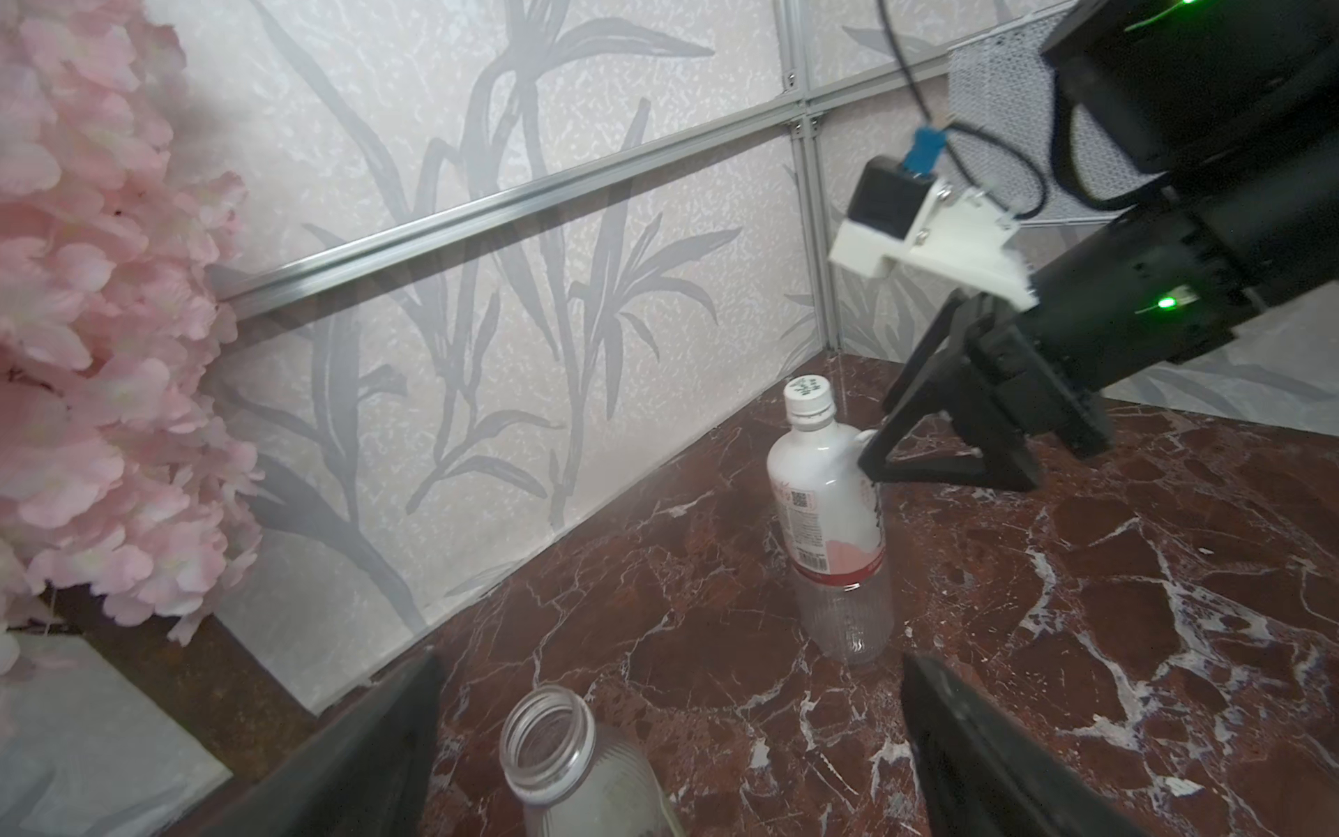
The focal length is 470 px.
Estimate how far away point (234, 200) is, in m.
0.32
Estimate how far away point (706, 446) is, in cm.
72.1
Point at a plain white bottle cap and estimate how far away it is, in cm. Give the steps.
Position in the image: (811, 408)
Edges: (805, 375), (813, 429)
Size in pixels = sqrt((813 - 805)^2 + (429 - 375)^2) = 55 px
Real size: about 3.4 cm
Distance = focal length * real size / size in pixels = 470 * 3.4 / 55 = 29.1 cm
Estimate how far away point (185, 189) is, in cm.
30.0
